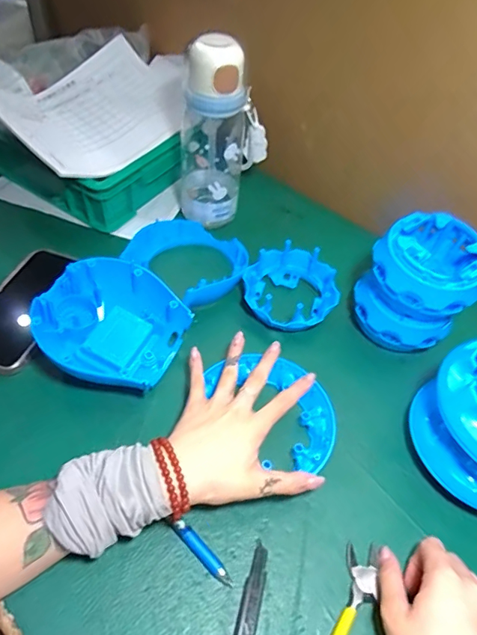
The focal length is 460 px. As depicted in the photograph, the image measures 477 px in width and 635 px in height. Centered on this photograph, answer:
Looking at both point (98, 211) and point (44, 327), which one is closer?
point (44, 327)

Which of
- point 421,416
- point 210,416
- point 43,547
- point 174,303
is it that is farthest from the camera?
point 174,303

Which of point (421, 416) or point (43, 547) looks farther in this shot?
point (421, 416)

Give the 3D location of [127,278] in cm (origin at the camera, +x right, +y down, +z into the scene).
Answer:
(-11.9, -4.2, 49.2)

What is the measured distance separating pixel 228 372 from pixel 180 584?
0.175 meters

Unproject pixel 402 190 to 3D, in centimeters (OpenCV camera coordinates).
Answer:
(24.1, -18.8, 67.6)

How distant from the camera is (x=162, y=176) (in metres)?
0.640

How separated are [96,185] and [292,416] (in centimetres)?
35.4

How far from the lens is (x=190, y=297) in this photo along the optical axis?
0.482m

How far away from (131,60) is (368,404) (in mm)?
608

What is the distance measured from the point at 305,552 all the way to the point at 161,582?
11.7 centimetres

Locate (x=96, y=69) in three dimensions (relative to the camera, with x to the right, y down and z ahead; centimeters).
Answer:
(-21.4, -37.5, 68.5)

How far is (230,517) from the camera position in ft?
1.282

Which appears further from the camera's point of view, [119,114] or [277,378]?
[119,114]

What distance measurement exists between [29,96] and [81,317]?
0.375 meters

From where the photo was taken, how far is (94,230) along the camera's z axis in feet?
2.067

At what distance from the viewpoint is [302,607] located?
352 mm

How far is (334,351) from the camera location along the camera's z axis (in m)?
0.538

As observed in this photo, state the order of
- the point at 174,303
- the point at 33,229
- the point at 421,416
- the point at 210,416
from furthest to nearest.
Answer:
the point at 33,229 → the point at 174,303 → the point at 421,416 → the point at 210,416

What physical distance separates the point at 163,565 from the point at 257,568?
0.244ft

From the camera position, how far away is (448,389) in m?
0.384

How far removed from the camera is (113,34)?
2.287ft

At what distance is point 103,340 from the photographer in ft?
1.520
